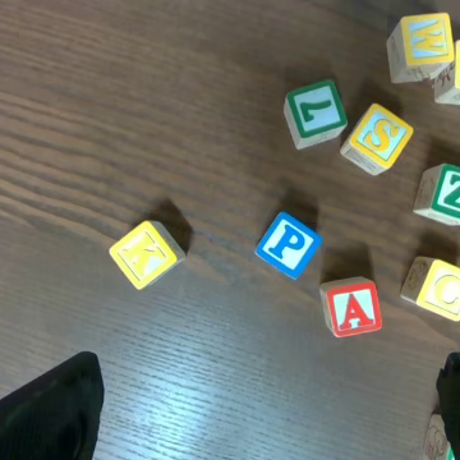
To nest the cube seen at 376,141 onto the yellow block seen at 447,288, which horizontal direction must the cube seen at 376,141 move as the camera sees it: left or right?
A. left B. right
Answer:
B.
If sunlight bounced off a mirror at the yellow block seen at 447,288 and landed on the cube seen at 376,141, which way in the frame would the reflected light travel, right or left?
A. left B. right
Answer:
A.
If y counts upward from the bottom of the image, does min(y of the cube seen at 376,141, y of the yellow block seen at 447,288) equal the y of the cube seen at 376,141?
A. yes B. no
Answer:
B.
